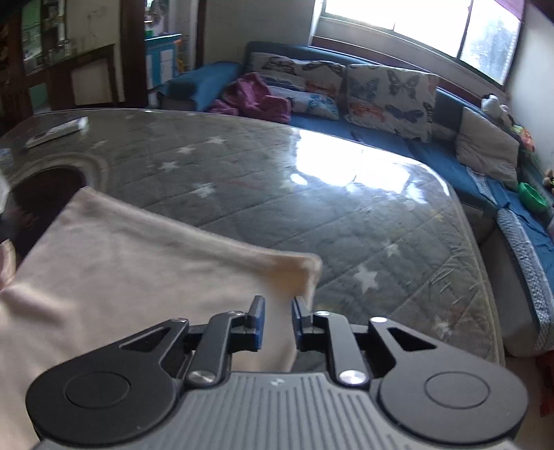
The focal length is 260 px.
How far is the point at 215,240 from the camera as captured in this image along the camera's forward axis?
0.745 feet

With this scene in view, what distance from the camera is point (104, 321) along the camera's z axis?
15.6 cm

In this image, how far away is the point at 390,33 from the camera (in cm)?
160.1

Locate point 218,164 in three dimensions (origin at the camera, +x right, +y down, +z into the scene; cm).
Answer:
(-7.5, -9.5, 31.2)

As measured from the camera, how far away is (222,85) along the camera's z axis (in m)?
1.223

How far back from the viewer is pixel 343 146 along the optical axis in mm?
388

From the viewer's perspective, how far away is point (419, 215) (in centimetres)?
29.7

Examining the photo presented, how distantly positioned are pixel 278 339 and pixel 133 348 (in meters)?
0.115

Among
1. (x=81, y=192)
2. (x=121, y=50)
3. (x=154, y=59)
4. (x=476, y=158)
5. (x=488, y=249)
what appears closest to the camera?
(x=81, y=192)

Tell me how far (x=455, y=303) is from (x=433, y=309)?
0.111 feet

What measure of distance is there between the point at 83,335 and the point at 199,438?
17.3 cm

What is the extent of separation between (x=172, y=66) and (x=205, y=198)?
11.438 feet

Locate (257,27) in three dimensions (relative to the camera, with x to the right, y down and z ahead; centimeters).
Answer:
(-14.1, -145.8, 132.6)

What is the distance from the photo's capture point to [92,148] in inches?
12.92

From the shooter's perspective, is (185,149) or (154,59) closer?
(185,149)

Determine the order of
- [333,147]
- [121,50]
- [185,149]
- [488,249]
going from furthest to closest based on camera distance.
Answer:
[121,50] > [488,249] > [333,147] > [185,149]

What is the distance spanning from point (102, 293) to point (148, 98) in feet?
9.008

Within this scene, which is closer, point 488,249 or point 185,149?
point 185,149

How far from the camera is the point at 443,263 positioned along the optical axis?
0.245m

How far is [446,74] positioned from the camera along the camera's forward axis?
1.632m

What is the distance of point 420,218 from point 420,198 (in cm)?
4.9

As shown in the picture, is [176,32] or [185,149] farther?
[176,32]

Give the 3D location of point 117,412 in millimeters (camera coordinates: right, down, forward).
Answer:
(-34, 37, 38)
